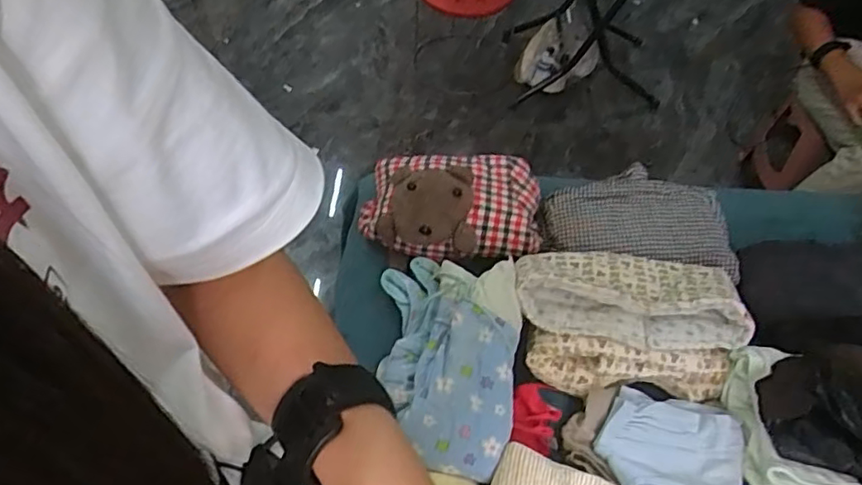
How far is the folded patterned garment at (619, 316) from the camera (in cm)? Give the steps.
Endpoints: (522, 313), (754, 322)
Real size ≈ 32.8 cm
Size in pixels = √((754 - 522)² + (322 - 313)²) = 232 px
Focal length ≈ 610 px
Distance = focal length · real size / size in pixels = 610 · 32.8 / 232 = 86.2 cm
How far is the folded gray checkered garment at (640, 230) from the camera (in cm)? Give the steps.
Endpoints: (540, 206), (730, 240)
Real size ≈ 31.2 cm
Size in pixels = √((730 - 540)² + (240 - 206)²) = 193 px
Distance = focal length · real size / size in pixels = 610 · 31.2 / 193 = 98.6 cm
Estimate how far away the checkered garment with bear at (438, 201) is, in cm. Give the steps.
Endpoints: (359, 211), (538, 207)
Real size ≈ 28.6 cm
Size in pixels = √((538 - 359)² + (211 - 207)²) = 179 px
Distance = focal length · real size / size in pixels = 610 · 28.6 / 179 = 97.5 cm
